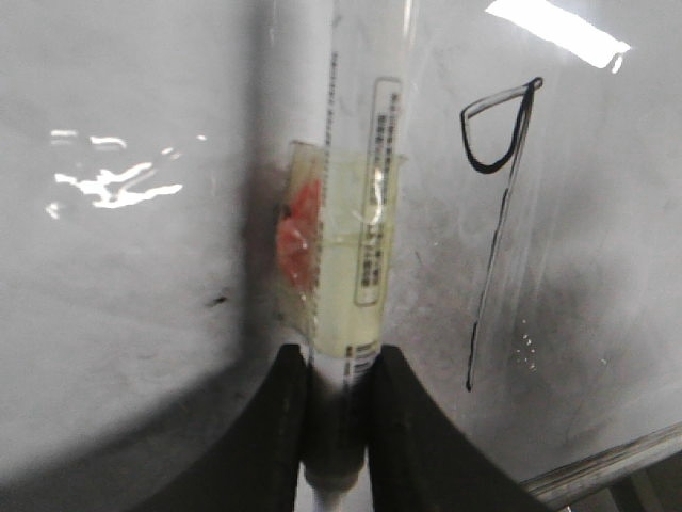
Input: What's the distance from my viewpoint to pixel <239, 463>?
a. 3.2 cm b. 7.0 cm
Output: b
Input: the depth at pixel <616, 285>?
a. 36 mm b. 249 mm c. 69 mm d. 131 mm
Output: b
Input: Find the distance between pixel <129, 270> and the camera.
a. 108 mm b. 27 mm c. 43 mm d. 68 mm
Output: a
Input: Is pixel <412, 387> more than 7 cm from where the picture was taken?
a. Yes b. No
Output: a
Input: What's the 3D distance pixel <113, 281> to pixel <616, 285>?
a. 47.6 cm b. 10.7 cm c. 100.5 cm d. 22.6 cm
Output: d
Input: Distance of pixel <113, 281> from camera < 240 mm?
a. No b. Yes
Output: b
